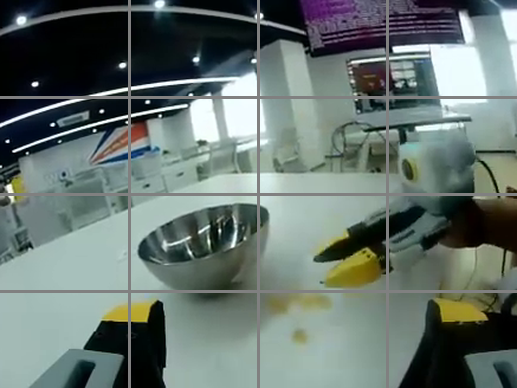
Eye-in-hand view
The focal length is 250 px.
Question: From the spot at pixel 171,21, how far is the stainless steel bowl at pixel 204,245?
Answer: 367.0 cm

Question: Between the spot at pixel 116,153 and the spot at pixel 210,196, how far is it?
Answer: 678.8 cm

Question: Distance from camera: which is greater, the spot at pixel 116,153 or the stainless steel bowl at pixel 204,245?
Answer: The spot at pixel 116,153

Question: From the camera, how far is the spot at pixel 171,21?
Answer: 282.3 cm

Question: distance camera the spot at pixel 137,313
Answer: 9.2 cm

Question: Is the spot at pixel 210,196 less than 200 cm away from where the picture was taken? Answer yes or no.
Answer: Yes

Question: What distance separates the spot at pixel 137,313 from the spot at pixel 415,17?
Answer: 105.5 cm

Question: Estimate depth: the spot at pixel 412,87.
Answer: 75.8 cm

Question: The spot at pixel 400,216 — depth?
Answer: 25.3 cm

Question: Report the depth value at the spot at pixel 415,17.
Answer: 60.6 cm

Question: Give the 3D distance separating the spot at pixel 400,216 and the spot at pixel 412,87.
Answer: 78.0 cm

